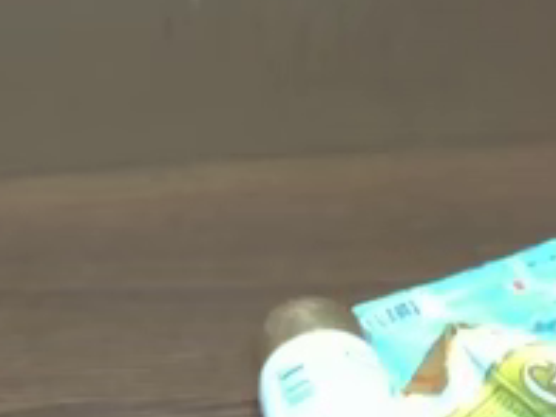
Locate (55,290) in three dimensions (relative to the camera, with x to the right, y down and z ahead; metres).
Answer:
(-0.120, 0.045, 0.489)

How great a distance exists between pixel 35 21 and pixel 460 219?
0.289 metres

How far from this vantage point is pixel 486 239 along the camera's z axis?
53.7 centimetres

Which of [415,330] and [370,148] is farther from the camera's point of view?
[370,148]

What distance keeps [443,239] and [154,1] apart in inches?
9.10

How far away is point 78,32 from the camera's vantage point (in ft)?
1.951

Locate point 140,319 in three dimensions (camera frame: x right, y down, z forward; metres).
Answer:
(-0.070, 0.056, 0.464)

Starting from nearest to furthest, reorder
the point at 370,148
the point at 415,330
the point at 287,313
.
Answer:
1. the point at 287,313
2. the point at 415,330
3. the point at 370,148

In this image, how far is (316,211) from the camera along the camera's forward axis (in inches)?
22.49

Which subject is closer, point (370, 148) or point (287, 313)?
point (287, 313)

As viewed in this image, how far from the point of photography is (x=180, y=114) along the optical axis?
627 millimetres

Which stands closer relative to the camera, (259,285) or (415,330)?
(415,330)

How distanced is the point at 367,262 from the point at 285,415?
0.186m

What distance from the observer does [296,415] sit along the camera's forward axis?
336 millimetres

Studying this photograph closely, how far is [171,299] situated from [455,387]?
183 millimetres

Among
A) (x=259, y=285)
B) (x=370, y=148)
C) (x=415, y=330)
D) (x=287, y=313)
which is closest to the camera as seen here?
(x=287, y=313)

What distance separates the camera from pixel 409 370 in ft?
1.284

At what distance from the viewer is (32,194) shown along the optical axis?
23.60 inches

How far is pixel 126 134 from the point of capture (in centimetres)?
62.8

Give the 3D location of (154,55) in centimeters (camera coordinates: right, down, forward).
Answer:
(-8.2, -10.1, 60.8)

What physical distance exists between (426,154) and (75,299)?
0.270m

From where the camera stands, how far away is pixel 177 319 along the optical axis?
0.464 meters

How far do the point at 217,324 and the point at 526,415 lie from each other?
17.4 centimetres
